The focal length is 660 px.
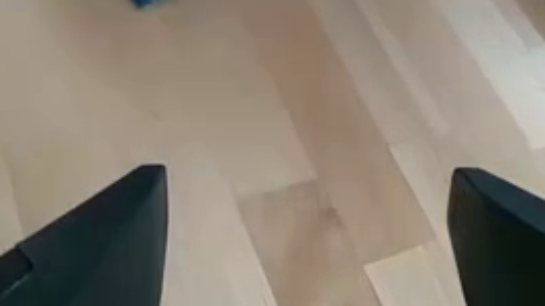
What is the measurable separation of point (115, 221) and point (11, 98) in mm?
260

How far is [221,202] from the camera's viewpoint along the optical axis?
324 mm

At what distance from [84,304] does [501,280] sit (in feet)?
0.182

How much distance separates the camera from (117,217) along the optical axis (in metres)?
0.082

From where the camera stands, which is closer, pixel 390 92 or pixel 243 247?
pixel 243 247

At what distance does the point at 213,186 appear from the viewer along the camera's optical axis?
32.7cm

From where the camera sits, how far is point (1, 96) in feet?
1.031

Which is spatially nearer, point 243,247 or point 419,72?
point 243,247

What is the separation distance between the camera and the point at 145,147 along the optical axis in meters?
0.325

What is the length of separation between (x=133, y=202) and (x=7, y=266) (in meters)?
0.021

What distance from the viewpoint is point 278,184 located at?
33.8 cm

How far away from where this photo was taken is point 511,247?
0.088 meters

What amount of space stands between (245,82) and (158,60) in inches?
1.96

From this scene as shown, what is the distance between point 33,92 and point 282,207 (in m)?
0.136

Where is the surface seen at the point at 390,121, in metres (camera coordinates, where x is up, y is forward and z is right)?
(0.019, 0.382, 0.068)

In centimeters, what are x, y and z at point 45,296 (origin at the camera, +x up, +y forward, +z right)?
(-1.3, 6.3, -2.1)

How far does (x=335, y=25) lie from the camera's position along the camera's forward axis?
1.338 ft

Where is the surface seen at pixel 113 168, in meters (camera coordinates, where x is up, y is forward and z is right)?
(-0.007, 0.314, -0.076)

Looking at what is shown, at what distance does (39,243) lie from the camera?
0.075 m

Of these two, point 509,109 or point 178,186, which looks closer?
point 178,186

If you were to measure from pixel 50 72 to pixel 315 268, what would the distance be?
0.537 ft
